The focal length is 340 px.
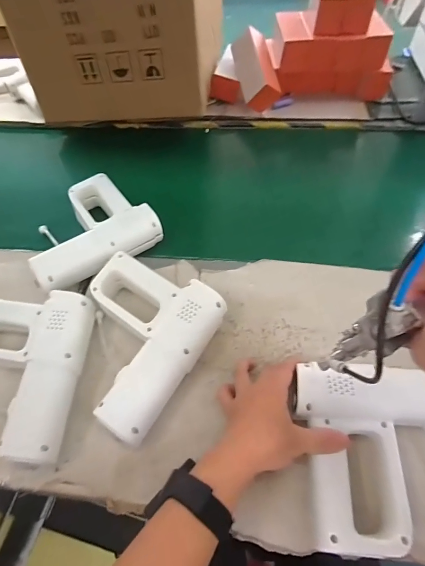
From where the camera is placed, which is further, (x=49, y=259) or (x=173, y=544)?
(x=49, y=259)

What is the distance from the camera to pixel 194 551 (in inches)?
11.38

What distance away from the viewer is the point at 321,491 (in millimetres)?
353

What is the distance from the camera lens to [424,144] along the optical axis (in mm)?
817

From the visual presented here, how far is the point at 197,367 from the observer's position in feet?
1.506

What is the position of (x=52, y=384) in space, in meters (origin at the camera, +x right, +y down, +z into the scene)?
(-0.194, 0.124, 0.404)

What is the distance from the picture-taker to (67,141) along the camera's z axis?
35.19 inches

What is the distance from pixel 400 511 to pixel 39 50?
3.027 feet

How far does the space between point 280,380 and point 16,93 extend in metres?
1.023

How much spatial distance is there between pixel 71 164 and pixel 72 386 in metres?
0.727

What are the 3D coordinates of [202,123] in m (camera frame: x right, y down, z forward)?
(-0.026, -0.376, 0.806)

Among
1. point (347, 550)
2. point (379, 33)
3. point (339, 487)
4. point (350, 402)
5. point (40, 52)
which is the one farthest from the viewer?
point (379, 33)

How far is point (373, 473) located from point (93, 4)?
2.731 ft

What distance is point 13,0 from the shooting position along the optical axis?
59.3 centimetres

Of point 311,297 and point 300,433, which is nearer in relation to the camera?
point 300,433

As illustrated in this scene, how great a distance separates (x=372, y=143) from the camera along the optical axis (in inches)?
33.94

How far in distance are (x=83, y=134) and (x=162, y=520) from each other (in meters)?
0.905

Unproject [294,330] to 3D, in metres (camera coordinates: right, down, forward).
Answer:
(0.114, 0.067, 0.492)

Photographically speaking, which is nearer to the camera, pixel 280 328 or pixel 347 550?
pixel 347 550

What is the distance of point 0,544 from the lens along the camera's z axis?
0.795m

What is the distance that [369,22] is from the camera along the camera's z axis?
2.491ft

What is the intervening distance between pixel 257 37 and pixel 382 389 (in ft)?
2.623

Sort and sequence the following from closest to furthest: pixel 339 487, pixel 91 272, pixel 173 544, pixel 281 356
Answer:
pixel 173 544 → pixel 339 487 → pixel 281 356 → pixel 91 272
